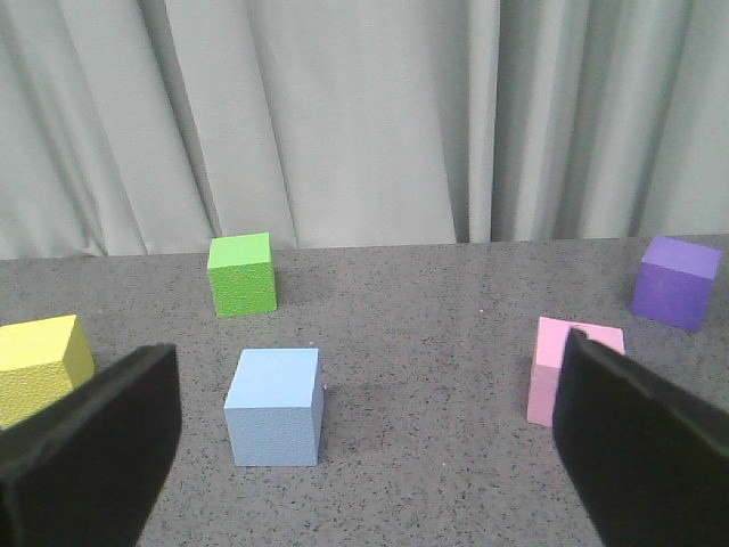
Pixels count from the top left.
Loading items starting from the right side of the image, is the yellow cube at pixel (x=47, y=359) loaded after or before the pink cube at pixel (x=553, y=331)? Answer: after
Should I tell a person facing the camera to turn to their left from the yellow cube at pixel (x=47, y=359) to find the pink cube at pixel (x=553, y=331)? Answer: yes
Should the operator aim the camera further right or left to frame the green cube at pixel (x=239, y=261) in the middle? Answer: left
